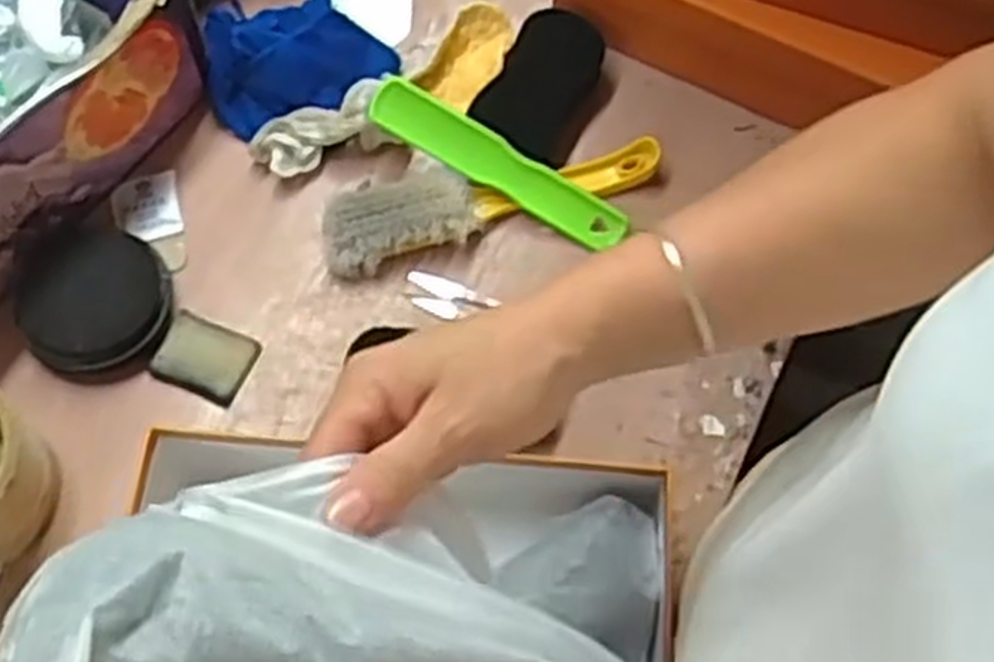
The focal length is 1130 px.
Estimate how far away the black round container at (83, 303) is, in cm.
72.1
